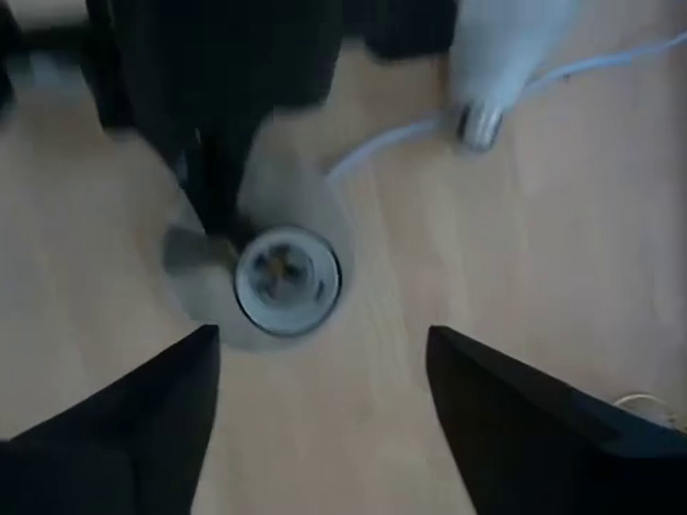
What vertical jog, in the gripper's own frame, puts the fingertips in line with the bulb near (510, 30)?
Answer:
Up 0.080 meters
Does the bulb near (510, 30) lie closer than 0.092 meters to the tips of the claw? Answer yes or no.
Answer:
No
